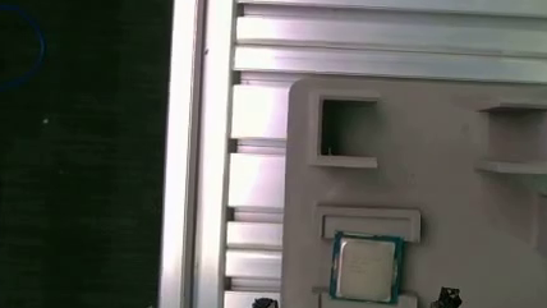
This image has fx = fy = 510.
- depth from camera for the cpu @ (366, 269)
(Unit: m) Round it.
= 0.27
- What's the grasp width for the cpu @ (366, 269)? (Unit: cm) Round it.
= 4
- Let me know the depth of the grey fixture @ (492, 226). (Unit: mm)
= 289
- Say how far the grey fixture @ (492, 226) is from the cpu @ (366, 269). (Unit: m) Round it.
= 0.08
